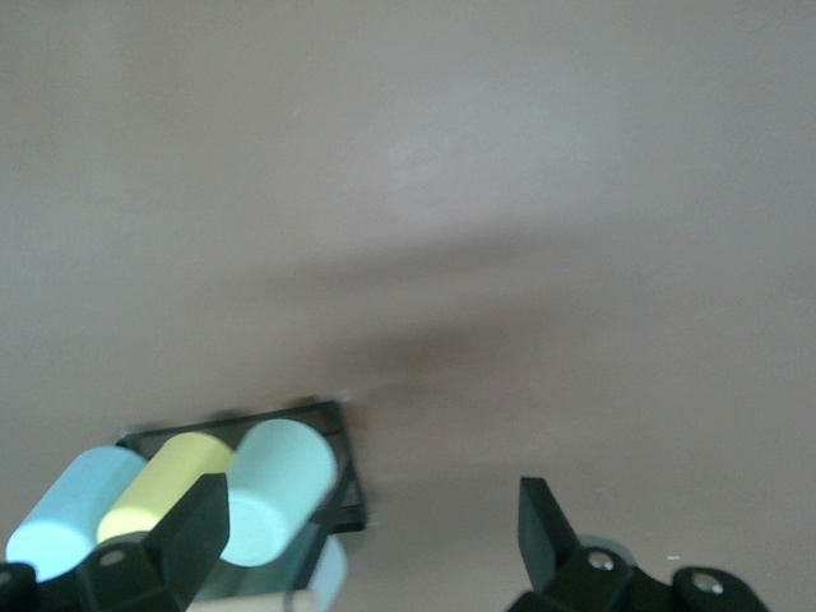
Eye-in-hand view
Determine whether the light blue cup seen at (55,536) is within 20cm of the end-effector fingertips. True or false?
False.

